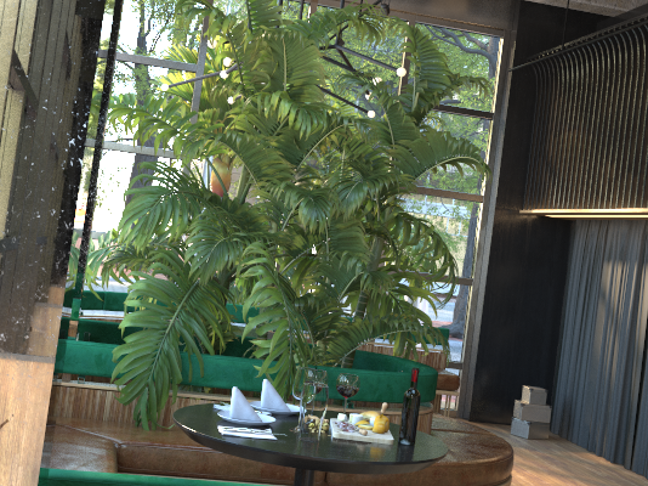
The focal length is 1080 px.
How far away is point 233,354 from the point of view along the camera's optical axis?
684 centimetres

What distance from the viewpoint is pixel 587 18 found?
1042cm

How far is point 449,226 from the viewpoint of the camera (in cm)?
1042

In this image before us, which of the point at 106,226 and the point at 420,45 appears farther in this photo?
the point at 106,226

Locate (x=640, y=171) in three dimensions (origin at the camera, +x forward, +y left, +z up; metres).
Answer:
(8.14, -2.41, 0.54)

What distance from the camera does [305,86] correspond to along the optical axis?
20.8 feet

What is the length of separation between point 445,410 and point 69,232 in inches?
332

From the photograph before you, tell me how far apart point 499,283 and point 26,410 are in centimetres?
889

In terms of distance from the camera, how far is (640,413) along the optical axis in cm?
864

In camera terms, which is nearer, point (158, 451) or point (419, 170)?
point (158, 451)

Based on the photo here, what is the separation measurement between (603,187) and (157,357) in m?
4.66

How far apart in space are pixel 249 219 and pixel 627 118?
146 inches

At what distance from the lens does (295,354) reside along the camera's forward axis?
5788 mm

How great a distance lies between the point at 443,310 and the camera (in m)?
10.4

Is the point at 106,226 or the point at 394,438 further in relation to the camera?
the point at 106,226

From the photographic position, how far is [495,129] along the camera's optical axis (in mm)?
10434

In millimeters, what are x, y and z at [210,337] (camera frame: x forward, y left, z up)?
(6630, 692, -572)

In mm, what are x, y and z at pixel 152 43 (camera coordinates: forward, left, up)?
(9803, 1571, 1825)

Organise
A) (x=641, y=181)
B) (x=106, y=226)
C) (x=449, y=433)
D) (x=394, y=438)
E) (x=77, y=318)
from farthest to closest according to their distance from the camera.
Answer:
(x=106, y=226) → (x=641, y=181) → (x=449, y=433) → (x=77, y=318) → (x=394, y=438)

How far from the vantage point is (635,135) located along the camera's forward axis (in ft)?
27.4

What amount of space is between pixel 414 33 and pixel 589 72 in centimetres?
303

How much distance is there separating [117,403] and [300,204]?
1378 mm

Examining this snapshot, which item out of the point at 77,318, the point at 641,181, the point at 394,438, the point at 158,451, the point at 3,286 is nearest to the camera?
the point at 3,286
